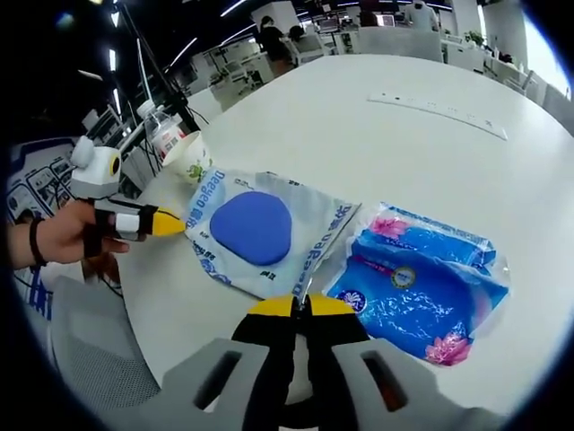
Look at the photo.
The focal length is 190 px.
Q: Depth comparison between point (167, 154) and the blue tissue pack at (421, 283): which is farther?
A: point (167, 154)
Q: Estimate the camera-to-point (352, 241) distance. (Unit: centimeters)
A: 12.7 centimetres
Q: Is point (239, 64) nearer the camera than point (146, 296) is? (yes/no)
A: no
